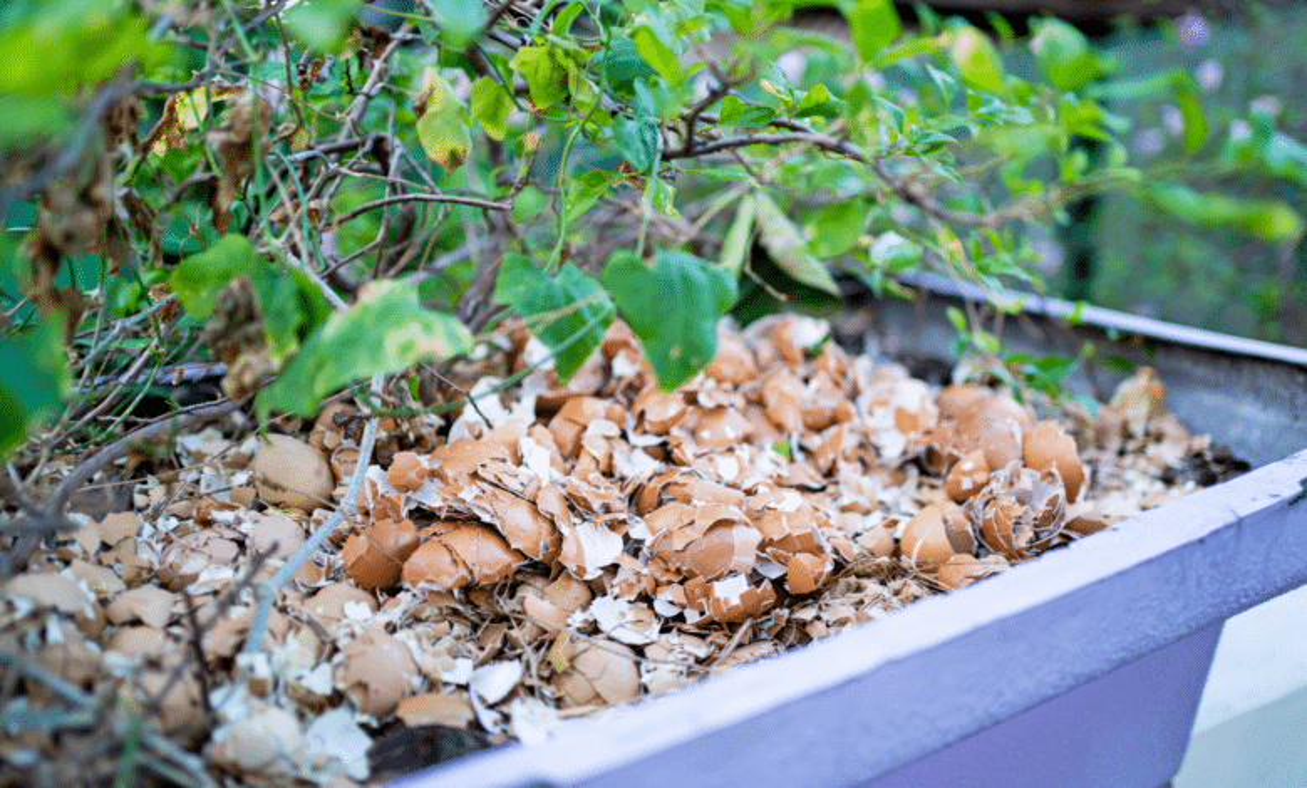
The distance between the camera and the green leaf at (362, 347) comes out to 0.319 m.
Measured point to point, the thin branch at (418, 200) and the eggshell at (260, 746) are 0.264 m apart.
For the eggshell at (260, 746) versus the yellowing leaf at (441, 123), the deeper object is the yellowing leaf.
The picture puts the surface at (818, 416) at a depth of 0.645 m.
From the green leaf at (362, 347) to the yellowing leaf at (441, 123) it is 0.165 m.
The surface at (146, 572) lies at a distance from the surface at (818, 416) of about 0.427 m.
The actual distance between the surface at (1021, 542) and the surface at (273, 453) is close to 0.416 m.
